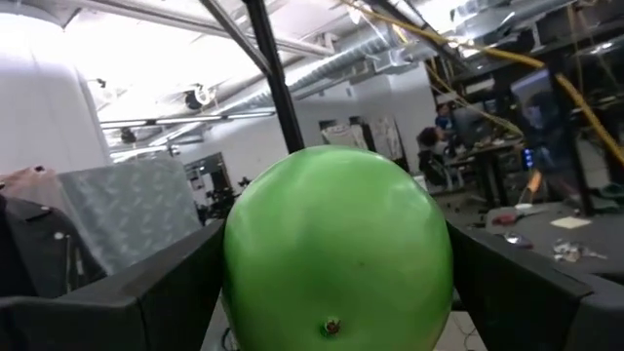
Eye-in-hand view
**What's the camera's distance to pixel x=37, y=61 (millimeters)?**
about 2070 mm

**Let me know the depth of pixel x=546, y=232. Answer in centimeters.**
about 103 cm

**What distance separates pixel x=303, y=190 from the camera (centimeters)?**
about 8 cm

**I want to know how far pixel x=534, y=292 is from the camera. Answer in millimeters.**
about 68 mm

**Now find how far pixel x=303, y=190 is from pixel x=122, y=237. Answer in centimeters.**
about 207 cm

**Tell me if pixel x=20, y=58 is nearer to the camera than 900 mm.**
no

